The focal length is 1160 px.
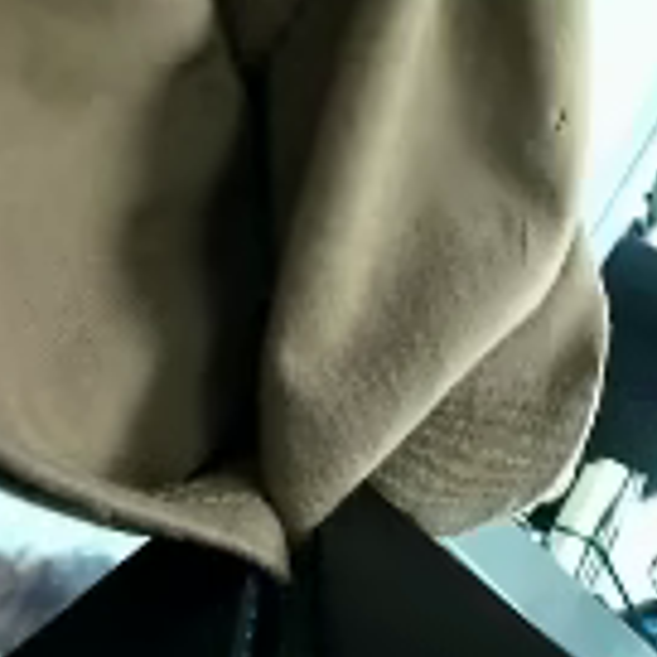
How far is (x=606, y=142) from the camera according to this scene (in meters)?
0.644

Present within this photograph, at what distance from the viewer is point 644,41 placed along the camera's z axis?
0.625 meters

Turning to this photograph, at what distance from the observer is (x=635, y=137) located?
69.5 cm

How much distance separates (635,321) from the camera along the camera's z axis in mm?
634
